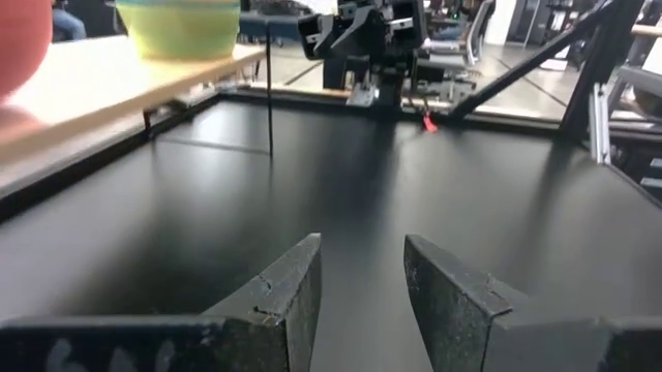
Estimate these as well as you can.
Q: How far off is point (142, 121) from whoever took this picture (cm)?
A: 54.5 cm
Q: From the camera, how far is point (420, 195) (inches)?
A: 16.2 in
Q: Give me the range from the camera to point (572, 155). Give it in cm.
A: 56.1 cm
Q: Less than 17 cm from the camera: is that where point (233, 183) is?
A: no
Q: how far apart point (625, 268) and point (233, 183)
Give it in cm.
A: 42.1 cm
